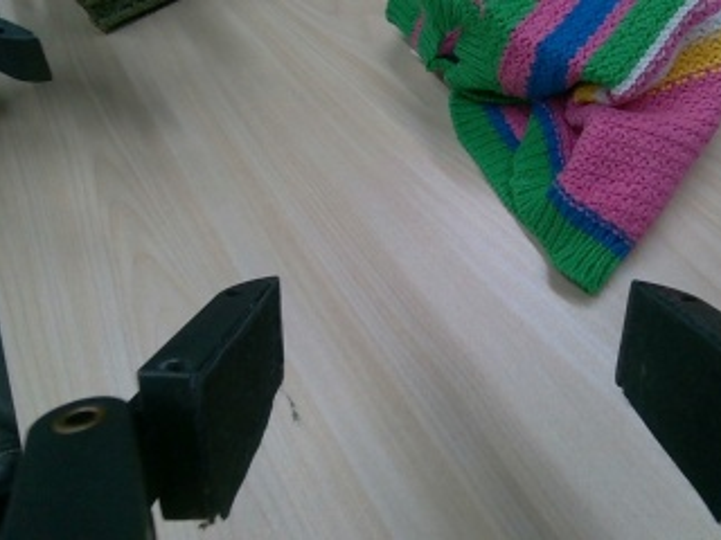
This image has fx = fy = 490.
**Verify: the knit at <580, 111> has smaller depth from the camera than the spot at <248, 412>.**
nope

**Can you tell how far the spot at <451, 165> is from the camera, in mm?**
227mm

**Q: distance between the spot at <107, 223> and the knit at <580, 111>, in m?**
0.232m

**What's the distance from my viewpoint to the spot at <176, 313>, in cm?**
22.1cm

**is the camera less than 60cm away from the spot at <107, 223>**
yep

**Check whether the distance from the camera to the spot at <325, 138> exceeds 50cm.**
nope

